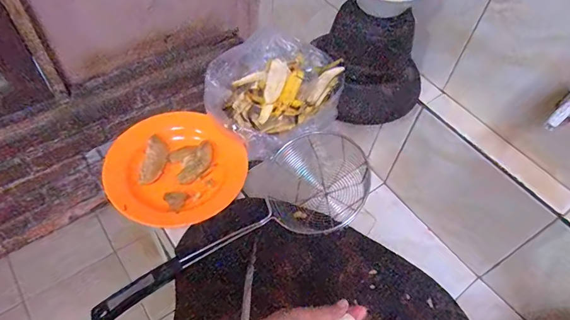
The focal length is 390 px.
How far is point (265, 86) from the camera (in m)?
0.621
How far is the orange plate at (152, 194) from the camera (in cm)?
60.3
